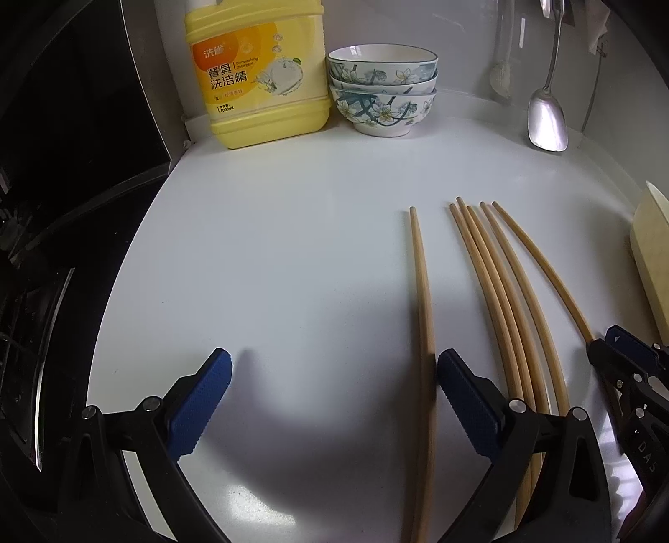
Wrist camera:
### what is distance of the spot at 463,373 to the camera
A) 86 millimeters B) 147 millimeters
A) 86 millimeters

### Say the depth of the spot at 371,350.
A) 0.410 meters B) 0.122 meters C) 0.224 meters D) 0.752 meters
B) 0.122 meters

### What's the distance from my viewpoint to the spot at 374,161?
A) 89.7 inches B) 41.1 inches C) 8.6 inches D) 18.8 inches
C) 8.6 inches

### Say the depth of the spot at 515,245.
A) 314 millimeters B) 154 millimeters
B) 154 millimeters

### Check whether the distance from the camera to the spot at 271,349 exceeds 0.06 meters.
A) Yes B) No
A) Yes

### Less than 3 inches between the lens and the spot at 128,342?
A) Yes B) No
B) No

